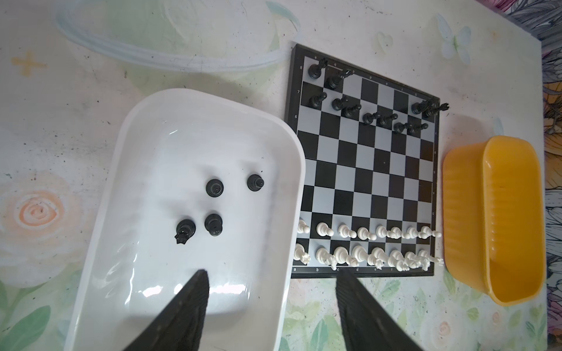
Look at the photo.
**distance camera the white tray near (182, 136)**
I'd say 224 mm.

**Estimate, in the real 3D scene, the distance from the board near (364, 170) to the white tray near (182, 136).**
roughly 248 mm

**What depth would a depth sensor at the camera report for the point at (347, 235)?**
It's about 263 mm away.

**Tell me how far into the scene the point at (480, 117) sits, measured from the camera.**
The depth is 411 mm.

